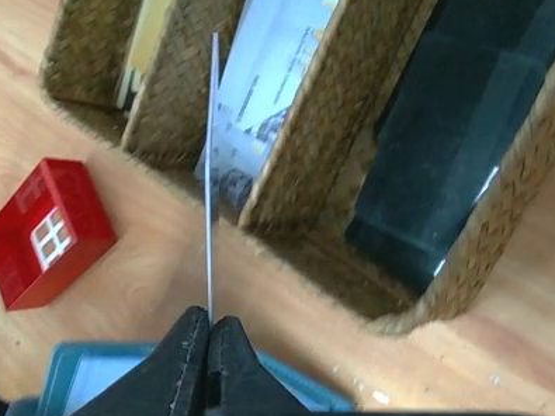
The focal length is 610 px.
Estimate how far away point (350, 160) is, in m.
0.293
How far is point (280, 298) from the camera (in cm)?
32.3
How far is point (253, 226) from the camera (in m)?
0.266
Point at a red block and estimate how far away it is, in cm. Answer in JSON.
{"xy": [49, 235], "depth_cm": 41.1}
